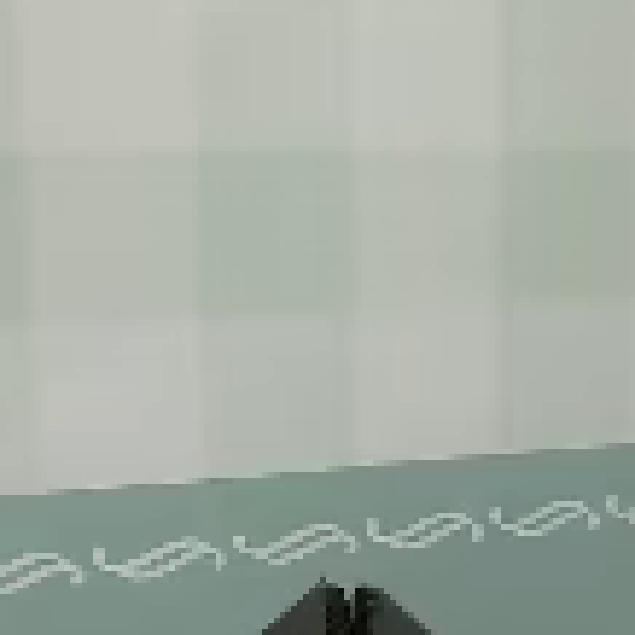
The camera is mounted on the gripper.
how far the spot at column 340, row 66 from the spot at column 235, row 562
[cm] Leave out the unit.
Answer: 12.4
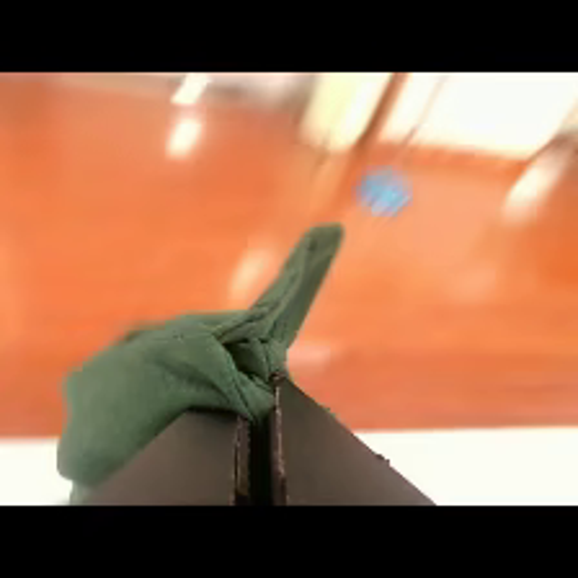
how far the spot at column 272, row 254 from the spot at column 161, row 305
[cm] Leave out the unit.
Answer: 23.8
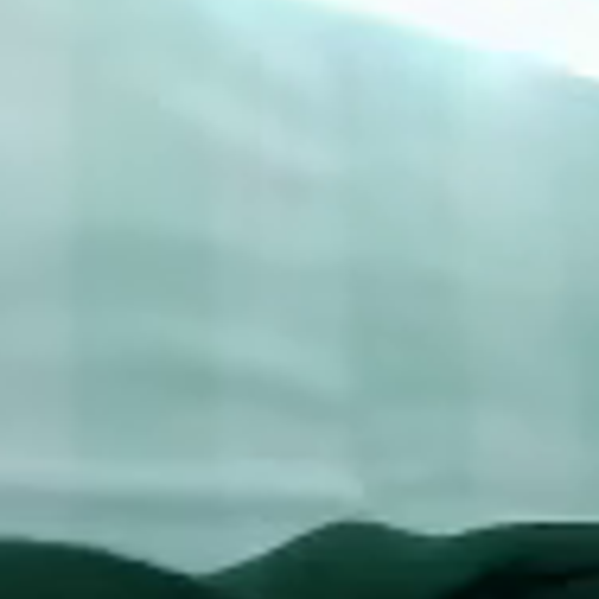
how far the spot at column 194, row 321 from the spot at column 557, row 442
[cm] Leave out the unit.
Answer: 11.2
